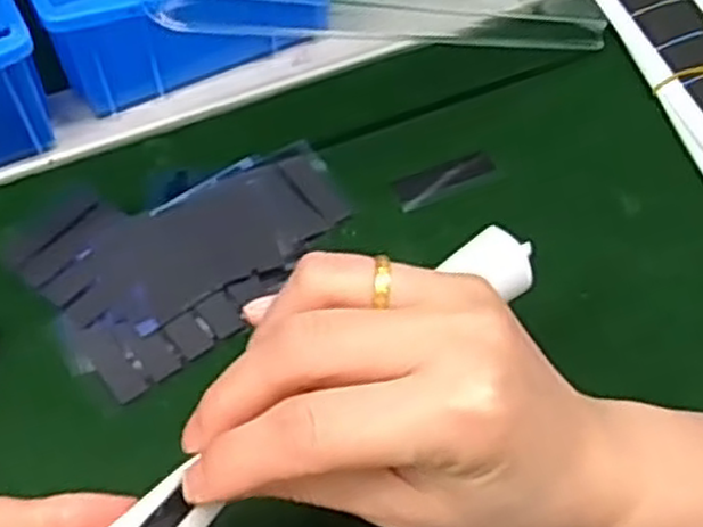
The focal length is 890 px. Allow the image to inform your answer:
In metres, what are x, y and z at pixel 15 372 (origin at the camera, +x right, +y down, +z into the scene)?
(-0.130, 0.043, 0.349)

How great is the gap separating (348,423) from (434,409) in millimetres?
20

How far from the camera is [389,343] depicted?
0.212 metres

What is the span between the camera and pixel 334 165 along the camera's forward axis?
1.343 ft

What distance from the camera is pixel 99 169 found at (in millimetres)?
411

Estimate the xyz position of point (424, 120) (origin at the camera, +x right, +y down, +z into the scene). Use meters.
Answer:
(0.035, -0.067, 0.430)

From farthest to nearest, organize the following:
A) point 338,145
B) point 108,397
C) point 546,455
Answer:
1. point 338,145
2. point 108,397
3. point 546,455

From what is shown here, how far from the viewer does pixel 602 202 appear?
0.397 m

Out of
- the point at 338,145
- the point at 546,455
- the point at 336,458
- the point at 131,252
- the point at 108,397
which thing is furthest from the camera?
the point at 338,145

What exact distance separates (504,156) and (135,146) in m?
0.169

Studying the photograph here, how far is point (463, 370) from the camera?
0.681 feet

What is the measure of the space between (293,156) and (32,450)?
6.67 inches

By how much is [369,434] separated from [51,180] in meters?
0.258

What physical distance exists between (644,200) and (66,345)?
0.255m

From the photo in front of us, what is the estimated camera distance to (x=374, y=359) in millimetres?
212

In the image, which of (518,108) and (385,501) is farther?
(518,108)

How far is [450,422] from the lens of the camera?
20.3 centimetres

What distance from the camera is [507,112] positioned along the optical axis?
428 millimetres

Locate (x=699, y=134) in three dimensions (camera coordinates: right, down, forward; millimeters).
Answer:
(160, -59, 411)

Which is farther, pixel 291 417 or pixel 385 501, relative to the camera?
pixel 385 501

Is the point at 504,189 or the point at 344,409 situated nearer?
the point at 344,409

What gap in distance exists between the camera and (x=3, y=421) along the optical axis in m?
0.336

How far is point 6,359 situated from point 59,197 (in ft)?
0.268
